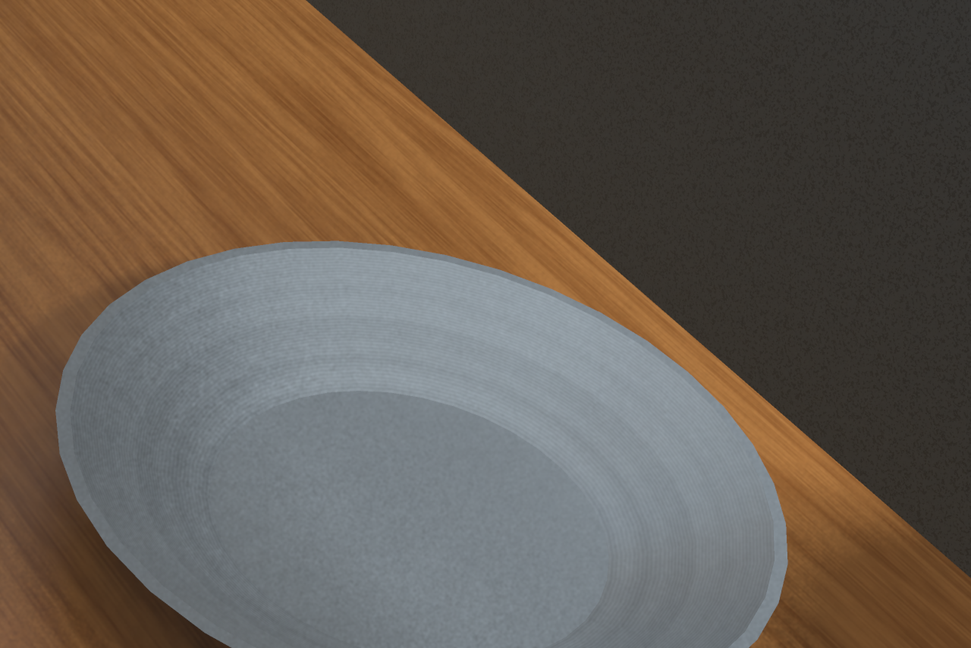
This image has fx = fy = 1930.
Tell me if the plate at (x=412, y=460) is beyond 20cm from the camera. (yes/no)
yes
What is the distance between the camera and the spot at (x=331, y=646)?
roughly 38.9cm
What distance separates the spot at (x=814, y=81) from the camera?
roughly 83.1cm
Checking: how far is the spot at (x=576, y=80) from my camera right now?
roughly 94.7cm
